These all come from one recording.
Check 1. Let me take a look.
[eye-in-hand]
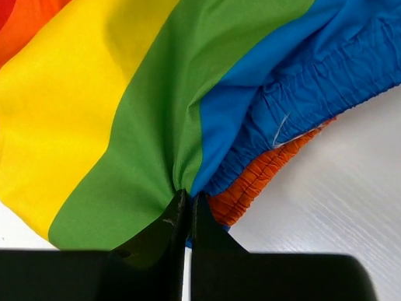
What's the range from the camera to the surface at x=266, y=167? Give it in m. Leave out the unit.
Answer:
0.154
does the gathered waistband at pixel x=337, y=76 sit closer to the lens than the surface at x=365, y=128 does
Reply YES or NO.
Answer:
YES
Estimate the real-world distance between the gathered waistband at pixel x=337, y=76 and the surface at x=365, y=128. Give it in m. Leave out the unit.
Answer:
0.052
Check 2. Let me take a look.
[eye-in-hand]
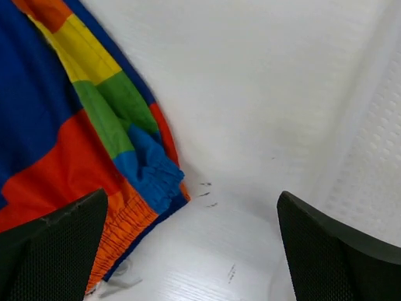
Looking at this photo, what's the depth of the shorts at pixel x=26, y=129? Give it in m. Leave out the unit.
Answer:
0.260
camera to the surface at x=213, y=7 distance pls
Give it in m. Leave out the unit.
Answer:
0.300
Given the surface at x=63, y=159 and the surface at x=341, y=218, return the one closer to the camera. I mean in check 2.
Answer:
surface at x=63, y=159
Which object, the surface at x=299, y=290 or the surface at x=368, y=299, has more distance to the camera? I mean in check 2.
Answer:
surface at x=299, y=290
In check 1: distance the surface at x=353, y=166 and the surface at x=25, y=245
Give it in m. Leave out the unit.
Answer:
0.267
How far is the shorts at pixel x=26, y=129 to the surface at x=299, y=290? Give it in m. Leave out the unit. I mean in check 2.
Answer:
0.248
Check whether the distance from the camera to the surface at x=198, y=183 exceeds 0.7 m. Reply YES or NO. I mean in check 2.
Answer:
NO
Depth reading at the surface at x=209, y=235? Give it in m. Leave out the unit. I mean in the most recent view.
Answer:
0.312
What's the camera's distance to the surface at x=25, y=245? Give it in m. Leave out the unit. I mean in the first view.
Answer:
0.262
